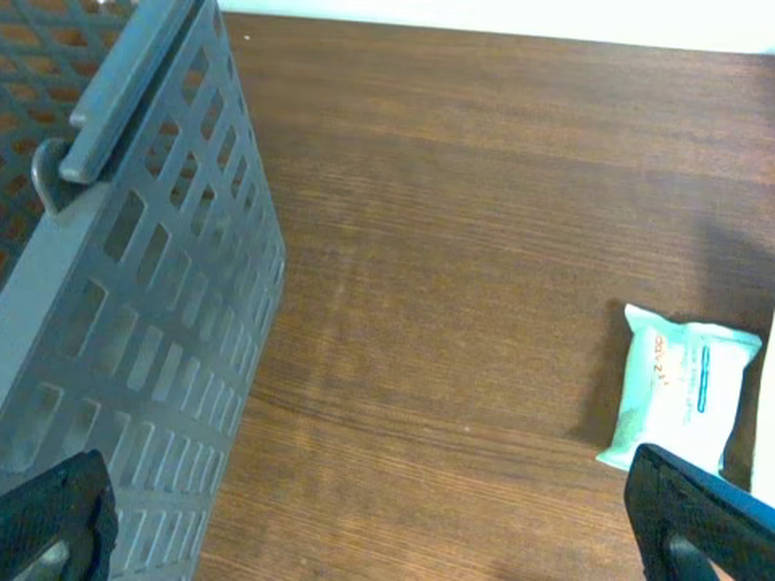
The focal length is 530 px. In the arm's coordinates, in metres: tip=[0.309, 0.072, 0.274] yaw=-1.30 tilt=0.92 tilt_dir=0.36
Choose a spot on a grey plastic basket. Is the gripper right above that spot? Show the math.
Grey plastic basket: at (107, 289)
Going straight down, the gripper lands at: (421, 529)
Error right in the picture ≈ -0.099 m
Error up in the picture ≈ 0.069 m
Picture right, in the arm's axes = (cos(yaw), sin(yaw)) = (cos(-1.30), sin(-1.30)) = (0.267, -0.964)
Picture up, in the arm's axes = (-sin(yaw), cos(yaw)) = (0.964, 0.267)
Move = error right · picture right + error up · picture up = -0.099 · (0.267, -0.964) + 0.069 · (0.964, 0.267) = (0.040, 0.114) m
New position = tip + move = (0.309, 0.072) + (0.040, 0.114) = (0.349, 0.186) m
Distance to move = √(0.040² + 0.114²) = 0.121 m
Lined up (within 0.02 m)? 0.121 ≥ 0.02, so no
